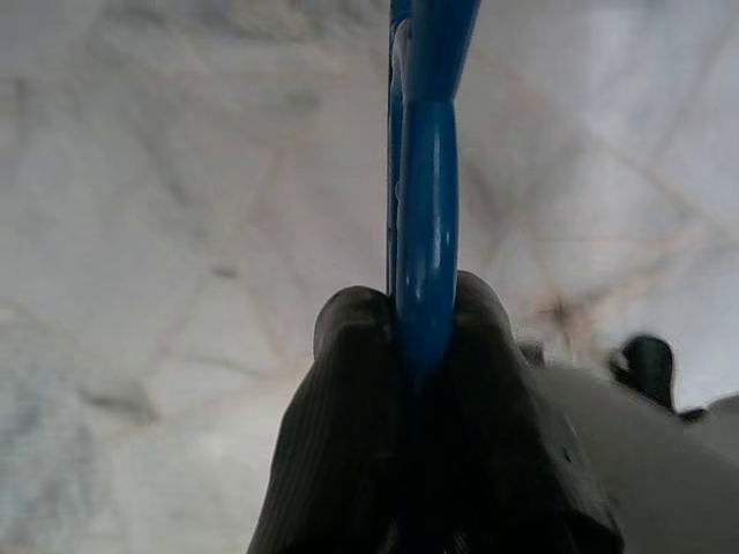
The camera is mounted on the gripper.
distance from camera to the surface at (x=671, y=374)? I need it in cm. ~63.0 centimeters
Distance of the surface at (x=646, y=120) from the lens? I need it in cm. ~62.0 centimeters
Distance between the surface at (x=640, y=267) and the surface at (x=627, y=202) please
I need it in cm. ~8.8 centimeters
